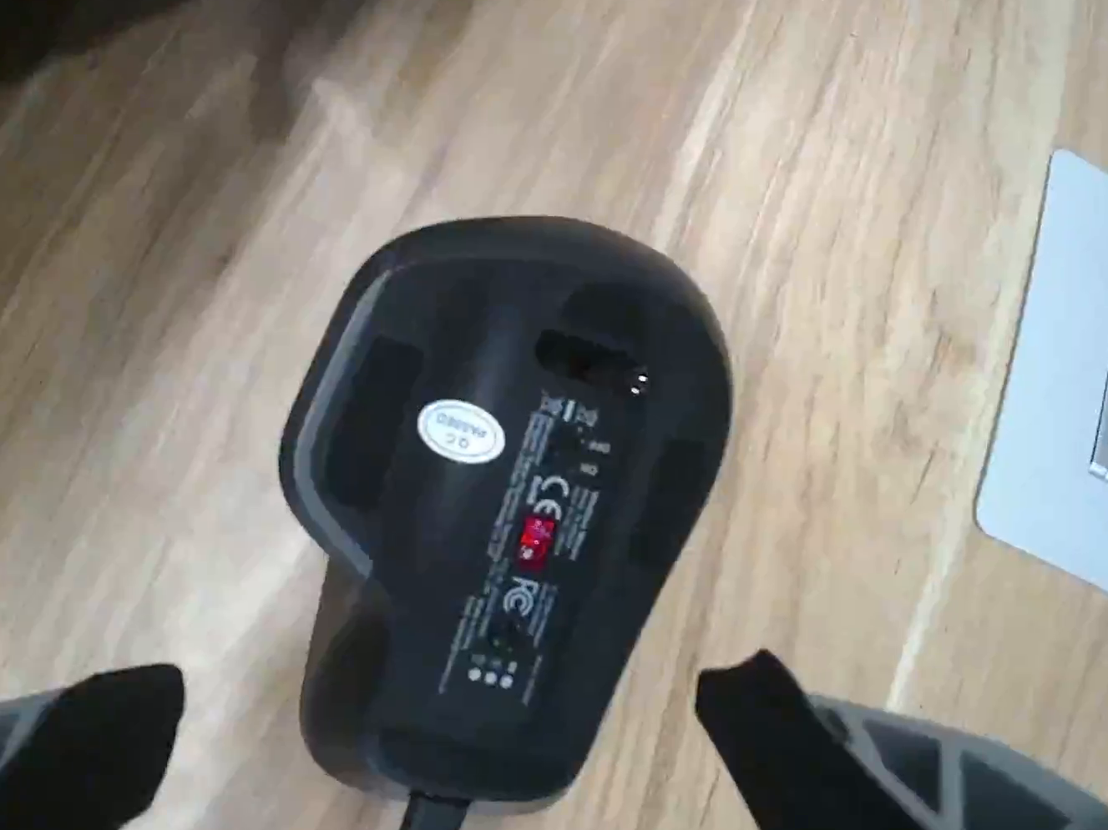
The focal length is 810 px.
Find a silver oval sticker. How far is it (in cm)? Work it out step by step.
Location: (458, 432)
Opposite edges: (418, 431), (503, 431)
Span in the image = 503 − 418 = 85 px
Actual span ≈ 1.5 cm
Depth = focal length × actual span / span in the image = 810 × 1.5 / 85 = 14.3 cm
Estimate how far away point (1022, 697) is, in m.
0.185
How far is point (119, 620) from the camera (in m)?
0.182
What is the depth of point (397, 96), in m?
0.207
